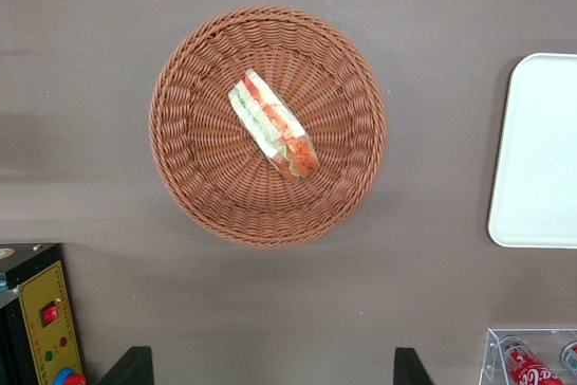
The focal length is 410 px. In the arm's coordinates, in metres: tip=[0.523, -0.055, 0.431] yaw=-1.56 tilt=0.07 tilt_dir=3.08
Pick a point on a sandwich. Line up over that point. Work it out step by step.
Sandwich: pixel (273, 125)
Where the gripper would land: (298, 188)
Offset right in the image ≈ -0.024 m
Offset up in the image ≈ 0.086 m
Image right, in the arm's axes = (cos(yaw), sin(yaw)) = (cos(-1.56), sin(-1.56)) = (0.011, -1.000)
Image up, in the arm's axes = (-sin(yaw), cos(yaw)) = (1.000, 0.011)
Move = offset right × image right + offset up × image up = -0.024 × (0.011, -1.000) + 0.086 × (1.000, 0.011) = (0.086, 0.025) m
New position = tip + move = (0.523, -0.055) + (0.086, 0.025) = (0.609, -0.030) m
Distance to move = √(0.086² + 0.025²) = 0.090 m
Lined up before moving (within 0.02 m)? 0.090 ≥ 0.02, so no
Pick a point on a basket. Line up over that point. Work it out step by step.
Basket: pixel (193, 175)
Where the gripper would land: (298, 188)
Offset right in the image ≈ -0.139 m
Offset up in the image ≈ 0.022 m
Image right, in the arm's axes = (cos(yaw), sin(yaw)) = (cos(-1.56), sin(-1.56)) = (0.011, -1.000)
Image up, in the arm's axes = (-sin(yaw), cos(yaw)) = (1.000, 0.011)
Move = offset right × image right + offset up × image up = -0.139 × (0.011, -1.000) + 0.022 × (1.000, 0.011) = (0.020, 0.139) m
New position = tip + move = (0.523, -0.055) + (0.020, 0.139) = (0.543, 0.084) m
Distance to move = √(0.020² + 0.139²) = 0.140 m
Lined up before moving (within 0.02 m)? 0.140 ≥ 0.02, so no
